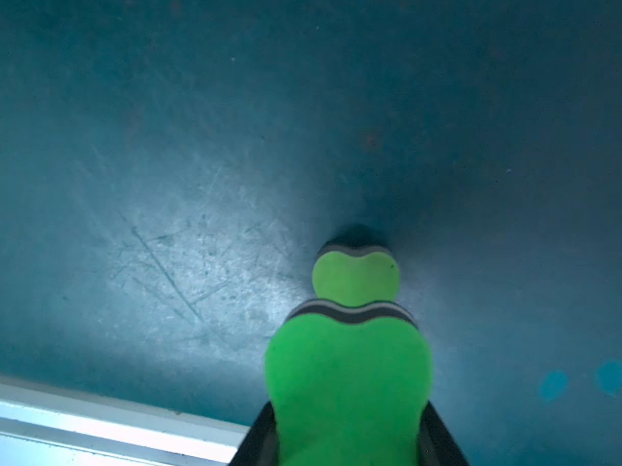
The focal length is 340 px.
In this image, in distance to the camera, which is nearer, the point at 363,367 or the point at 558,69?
the point at 363,367

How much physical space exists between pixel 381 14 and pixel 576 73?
8.7 cm

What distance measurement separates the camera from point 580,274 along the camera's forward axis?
0.507ft

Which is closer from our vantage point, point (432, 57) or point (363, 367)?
point (363, 367)

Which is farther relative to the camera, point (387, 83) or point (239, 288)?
point (239, 288)

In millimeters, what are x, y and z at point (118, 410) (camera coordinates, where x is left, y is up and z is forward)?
(97, -84, 182)

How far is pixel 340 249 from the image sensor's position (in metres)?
0.142

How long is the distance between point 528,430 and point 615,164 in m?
0.129

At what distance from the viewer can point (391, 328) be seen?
0.078 metres

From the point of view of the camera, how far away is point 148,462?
18.7 centimetres

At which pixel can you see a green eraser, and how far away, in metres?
(348, 376), 0.077 metres

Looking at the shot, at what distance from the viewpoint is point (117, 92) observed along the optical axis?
0.501ft

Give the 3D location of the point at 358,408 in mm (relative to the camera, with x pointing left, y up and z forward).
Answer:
(-11, -37, 77)

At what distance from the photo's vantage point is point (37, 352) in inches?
7.07

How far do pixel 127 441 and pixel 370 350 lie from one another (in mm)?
170

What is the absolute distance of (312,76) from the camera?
0.479ft

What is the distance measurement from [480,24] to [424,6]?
0.024 meters

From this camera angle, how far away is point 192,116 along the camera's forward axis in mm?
152
